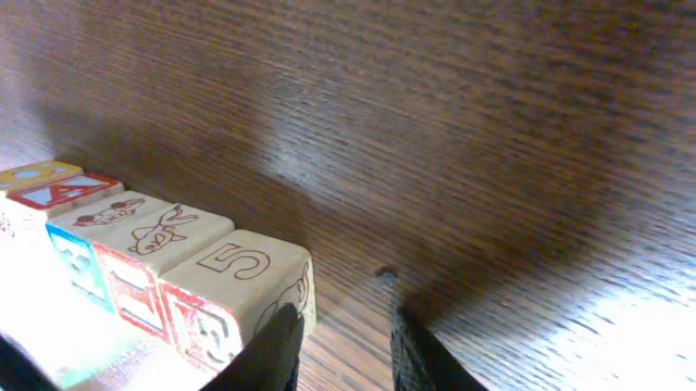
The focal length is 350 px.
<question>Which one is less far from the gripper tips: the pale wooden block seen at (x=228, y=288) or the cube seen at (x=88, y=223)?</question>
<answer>the pale wooden block</answer>
